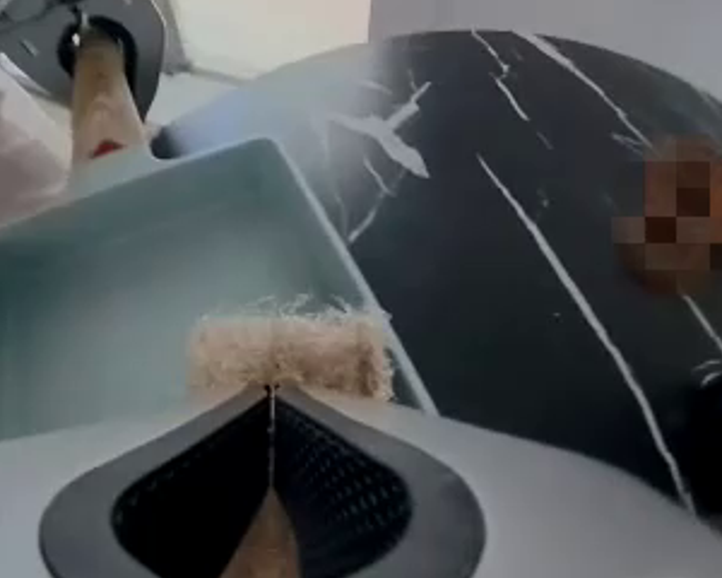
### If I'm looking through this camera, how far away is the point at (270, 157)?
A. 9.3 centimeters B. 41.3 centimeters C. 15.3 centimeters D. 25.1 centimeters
C.

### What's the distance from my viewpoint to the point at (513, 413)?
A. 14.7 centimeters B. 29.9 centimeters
A.

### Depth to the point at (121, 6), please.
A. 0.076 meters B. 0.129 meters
B.

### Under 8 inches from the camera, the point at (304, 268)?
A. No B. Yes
B.

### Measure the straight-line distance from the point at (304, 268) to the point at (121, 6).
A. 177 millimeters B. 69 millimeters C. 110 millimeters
A.

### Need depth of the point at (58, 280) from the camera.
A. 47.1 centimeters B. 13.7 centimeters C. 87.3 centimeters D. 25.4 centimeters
B.

